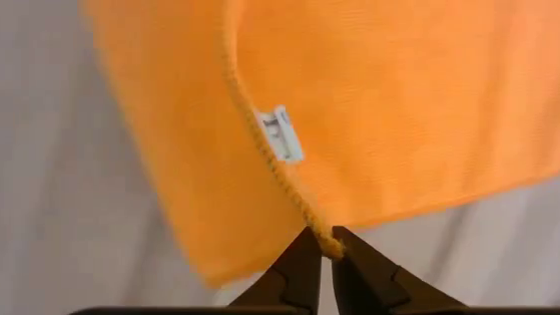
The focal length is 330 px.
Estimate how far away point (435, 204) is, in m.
0.20
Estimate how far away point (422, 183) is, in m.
0.20
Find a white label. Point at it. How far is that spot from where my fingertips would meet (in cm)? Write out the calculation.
Where the fingertips would meet: pixel (329, 238), depth ≈ 10.9 cm
White label: pixel (280, 135), depth ≈ 16.3 cm
Ahead = object depth - fingertip depth = 16.3 - 10.9 = 5.4 cm
Right of the fingertips ≈ -2.0 cm
Down from the fingertips ≈ -4.2 cm
Total distance = √(ahead² + right² + down²) = √(5.4² + (-2.0)² + (-4.2)²) = 7.1 cm
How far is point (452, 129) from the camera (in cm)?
19.4
